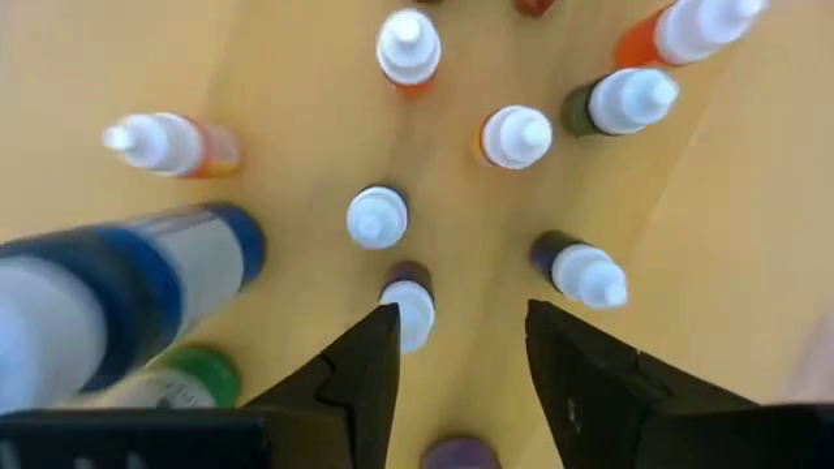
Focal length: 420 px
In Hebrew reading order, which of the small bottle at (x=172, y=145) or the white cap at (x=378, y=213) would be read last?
The small bottle
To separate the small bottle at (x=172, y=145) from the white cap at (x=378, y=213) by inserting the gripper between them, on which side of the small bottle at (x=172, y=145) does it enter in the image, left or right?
Right
